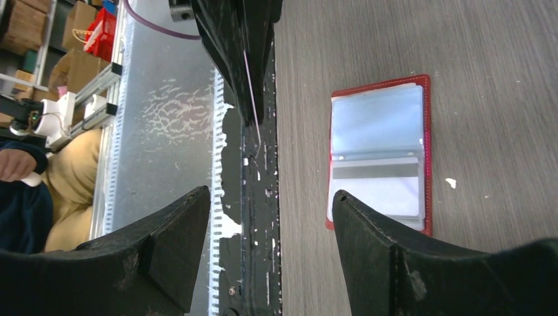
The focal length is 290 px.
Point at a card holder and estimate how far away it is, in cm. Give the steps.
Pixel: (380, 111)
Edges: (330, 154), (430, 154)
Span in the image = 430 - 330 = 100 px
Physical span: about 9.7 cm
Depth = focal length * physical span / span in the image = 290 * 9.7 / 100 = 28.1 cm
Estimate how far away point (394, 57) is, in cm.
30.1
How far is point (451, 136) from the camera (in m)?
0.256
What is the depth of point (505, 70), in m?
0.239
